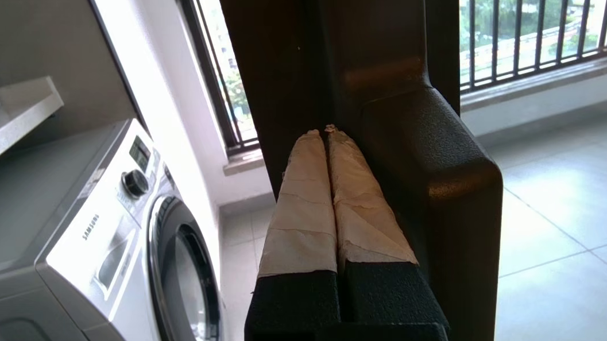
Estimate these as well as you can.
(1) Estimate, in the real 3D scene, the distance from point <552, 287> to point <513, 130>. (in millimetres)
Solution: Best guess: 1050 millimetres.
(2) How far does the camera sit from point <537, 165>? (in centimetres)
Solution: Point <537, 165> sits about 186.4 centimetres away.
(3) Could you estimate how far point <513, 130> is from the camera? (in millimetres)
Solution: 2099 millimetres, roughly.
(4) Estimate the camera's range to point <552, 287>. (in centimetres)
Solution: 131.7 centimetres.
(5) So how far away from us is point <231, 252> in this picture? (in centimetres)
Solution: About 175.5 centimetres.
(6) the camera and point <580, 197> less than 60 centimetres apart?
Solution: nope
